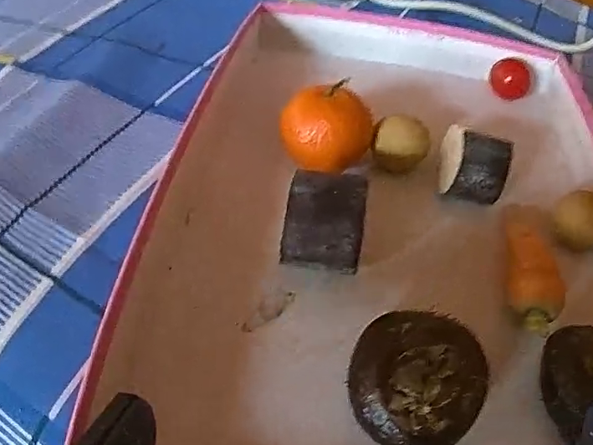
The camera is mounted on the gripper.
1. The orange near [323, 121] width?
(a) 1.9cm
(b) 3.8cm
b
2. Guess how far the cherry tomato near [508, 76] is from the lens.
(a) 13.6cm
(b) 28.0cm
b
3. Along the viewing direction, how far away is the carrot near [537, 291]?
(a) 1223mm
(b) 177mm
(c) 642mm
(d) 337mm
b
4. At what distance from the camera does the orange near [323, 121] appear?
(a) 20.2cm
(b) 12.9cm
a
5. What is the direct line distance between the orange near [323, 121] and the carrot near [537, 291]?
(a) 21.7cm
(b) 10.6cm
b
